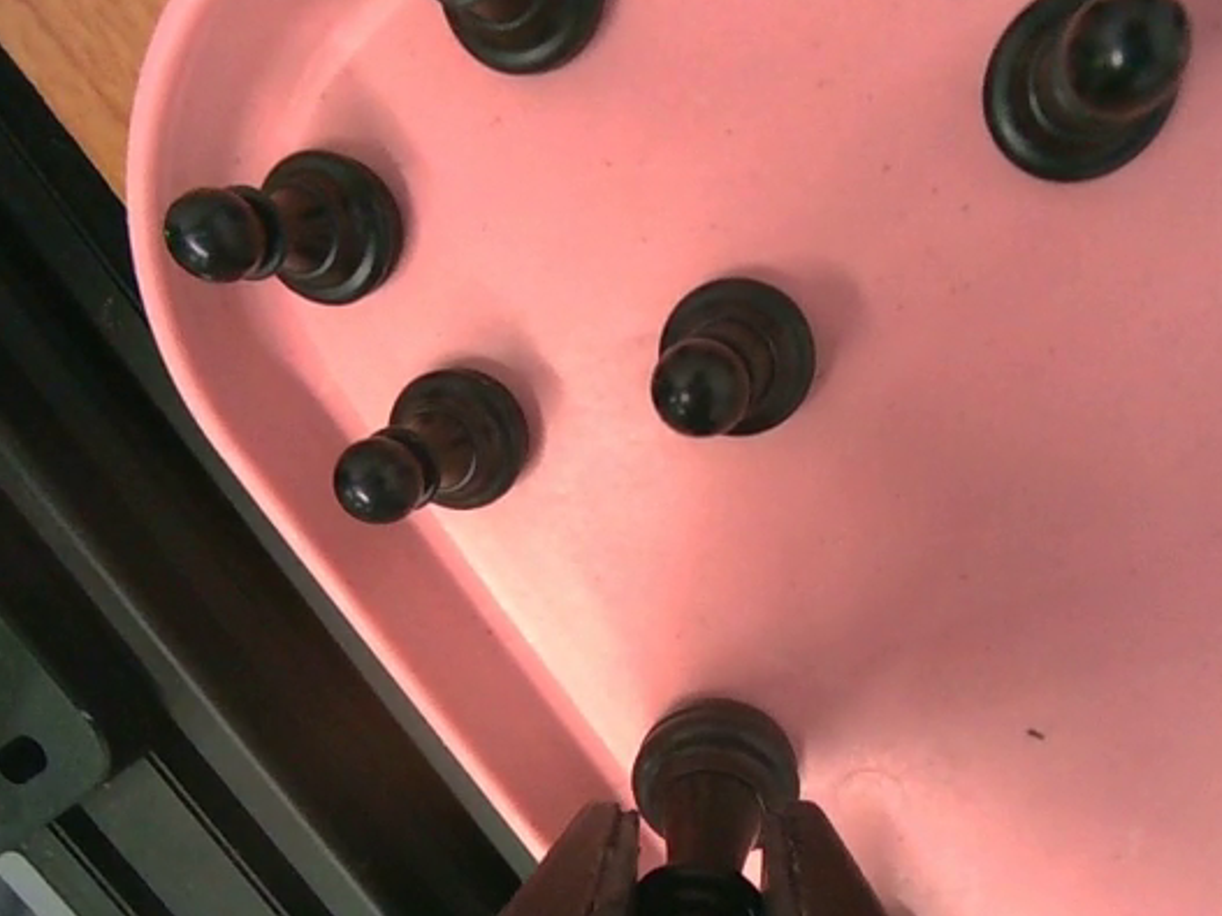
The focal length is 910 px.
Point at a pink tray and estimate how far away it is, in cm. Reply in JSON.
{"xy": [1074, 576], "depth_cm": 9.4}
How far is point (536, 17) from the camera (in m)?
0.081
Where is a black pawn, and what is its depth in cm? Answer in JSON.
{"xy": [321, 223], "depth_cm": 9.1}
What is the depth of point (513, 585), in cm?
11.0
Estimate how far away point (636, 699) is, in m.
0.112
